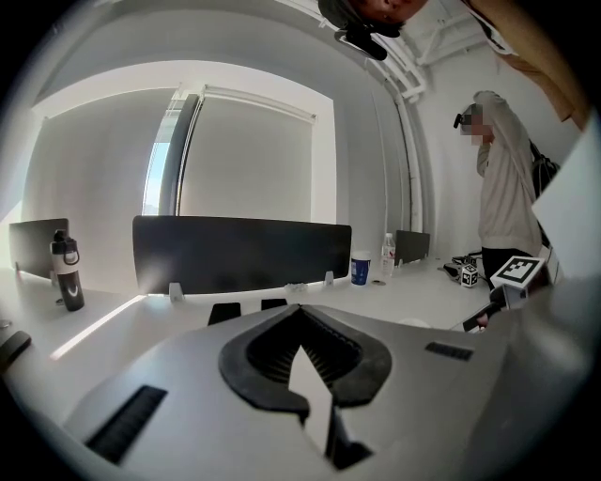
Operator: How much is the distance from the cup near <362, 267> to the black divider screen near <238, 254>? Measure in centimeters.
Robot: approx 44.6 centimeters
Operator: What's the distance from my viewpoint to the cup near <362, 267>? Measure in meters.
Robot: It's about 0.521 meters away.
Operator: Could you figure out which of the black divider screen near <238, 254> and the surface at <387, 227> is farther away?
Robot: Farther: the surface at <387, 227>
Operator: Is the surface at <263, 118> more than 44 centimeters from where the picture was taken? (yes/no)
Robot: Yes
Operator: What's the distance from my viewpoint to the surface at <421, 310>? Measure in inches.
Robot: 13.2 inches or so.
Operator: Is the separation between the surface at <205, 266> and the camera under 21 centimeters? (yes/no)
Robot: No
